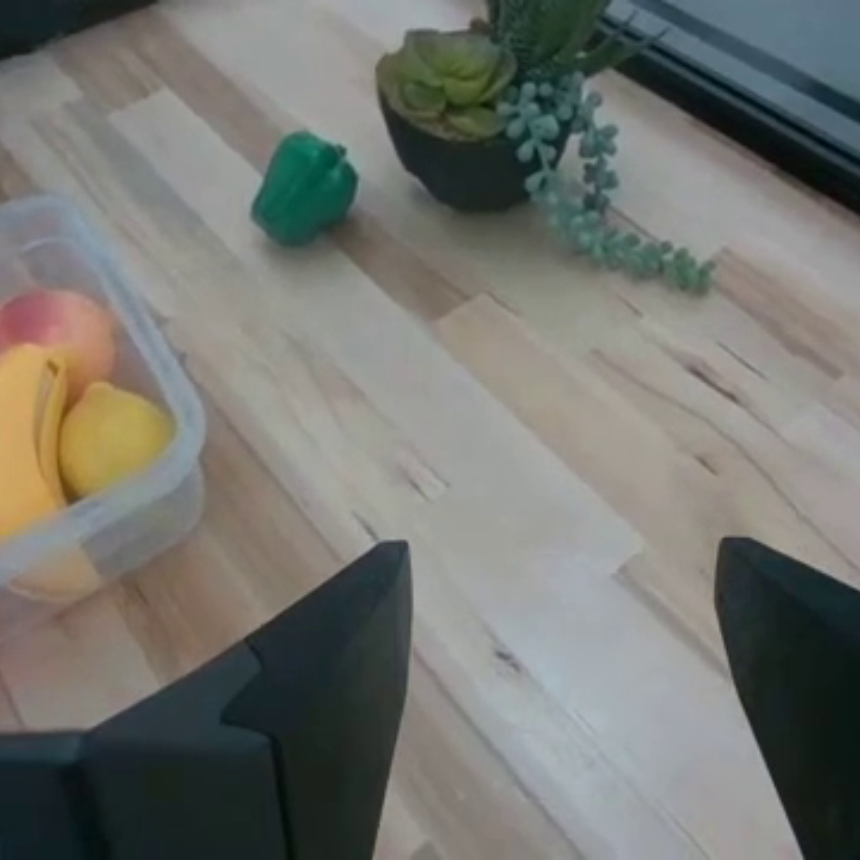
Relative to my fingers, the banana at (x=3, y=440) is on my left.
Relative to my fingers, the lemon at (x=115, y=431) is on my left.
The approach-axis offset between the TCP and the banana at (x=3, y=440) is 15.6 cm.
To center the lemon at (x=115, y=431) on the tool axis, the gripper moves 15.3 cm to the left and 4.5 cm down.
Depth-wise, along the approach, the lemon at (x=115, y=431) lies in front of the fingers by 17.8 cm.
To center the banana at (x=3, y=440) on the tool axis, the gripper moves 18.2 cm to the left and 4.1 cm down.
